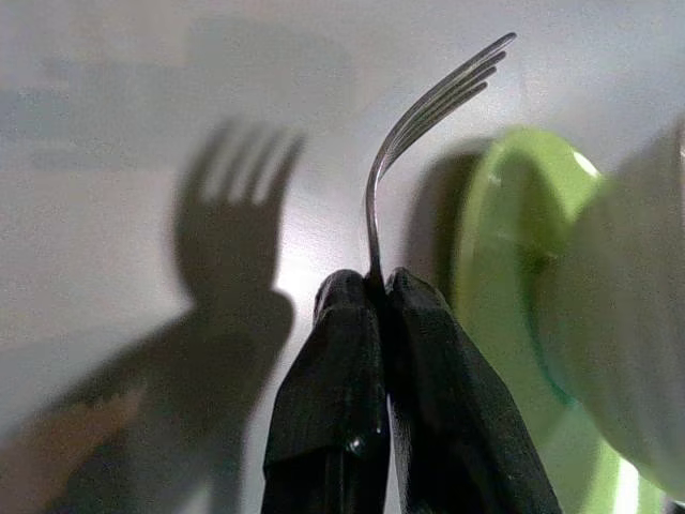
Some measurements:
[request] Give me the range from the camera to pixel (524,449).
[reply] About 6.0 cm from the camera.
[request] Work out how far pixel (294,24) is from the camera's viewpoint.
[reply] Approximately 12.6 cm.
[request] What's the depth of pixel (161,155) in this frame?
[reply] Close to 9.7 cm.
[request] Which is at less depth: pixel (389,455) or pixel (97,424)?
[reply] Pixel (389,455) is closer to the camera.
[request] Work out how far pixel (549,95) is from the camera's viewpoint.
[reply] Its depth is about 23.4 cm.
[request] how far away is pixel (97,424) from pixel (389,455)
[reply] approx 5.9 cm
[request] distance from camera to pixel (142,46)?
[reply] Somewhere near 9.7 cm.
[request] Could you work out the distance between pixel (524,449) and pixel (161,155)?
[reply] Close to 9.1 cm.
